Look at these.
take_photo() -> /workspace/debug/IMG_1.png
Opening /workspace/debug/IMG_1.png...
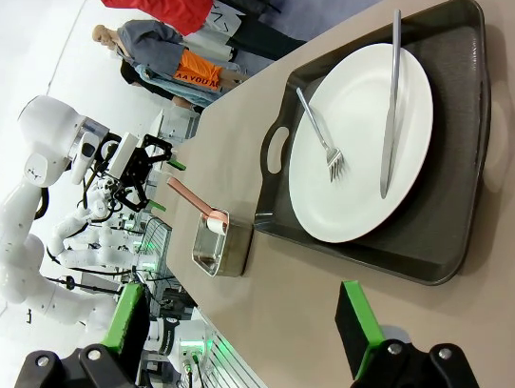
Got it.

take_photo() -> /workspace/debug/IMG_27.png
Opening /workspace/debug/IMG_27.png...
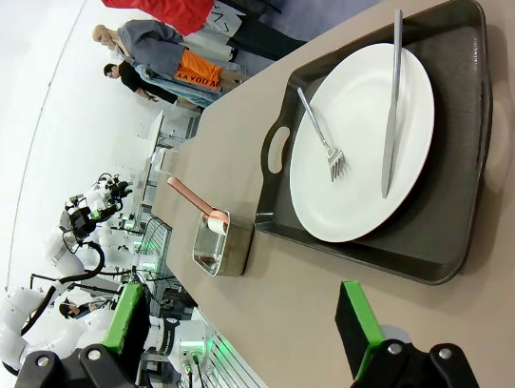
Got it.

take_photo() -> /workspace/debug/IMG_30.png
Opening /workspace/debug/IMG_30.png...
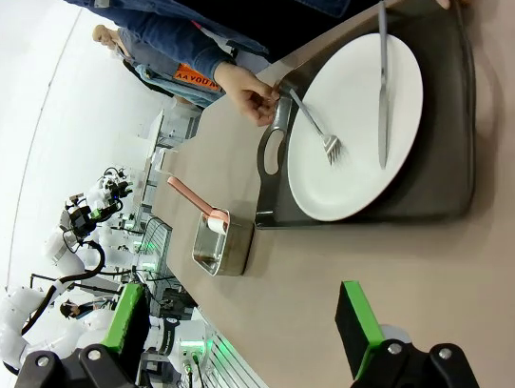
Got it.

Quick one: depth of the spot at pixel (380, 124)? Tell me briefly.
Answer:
The spot at pixel (380, 124) sits about 37.7 cm away.
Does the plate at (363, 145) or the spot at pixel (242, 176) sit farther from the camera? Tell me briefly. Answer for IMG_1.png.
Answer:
My answer is the spot at pixel (242, 176).
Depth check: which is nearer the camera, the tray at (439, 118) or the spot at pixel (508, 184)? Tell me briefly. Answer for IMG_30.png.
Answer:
The nearer one is the spot at pixel (508, 184).
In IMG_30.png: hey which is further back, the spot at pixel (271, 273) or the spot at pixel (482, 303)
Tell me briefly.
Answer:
The spot at pixel (271, 273) is the farther one.
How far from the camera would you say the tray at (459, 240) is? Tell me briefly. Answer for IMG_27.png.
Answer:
I'd estimate 27.0 cm.
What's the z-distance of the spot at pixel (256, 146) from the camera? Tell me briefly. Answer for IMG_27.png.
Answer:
It's roughly 72.9 cm from the lens.
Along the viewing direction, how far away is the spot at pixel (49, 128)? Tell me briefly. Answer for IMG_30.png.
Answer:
Roughly 401.4 cm.
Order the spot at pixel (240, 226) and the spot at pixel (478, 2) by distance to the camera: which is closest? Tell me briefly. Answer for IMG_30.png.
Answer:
The spot at pixel (478, 2), by the look of it.
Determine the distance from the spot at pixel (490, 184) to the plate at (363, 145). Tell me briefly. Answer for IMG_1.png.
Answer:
It's about 17.7 cm.
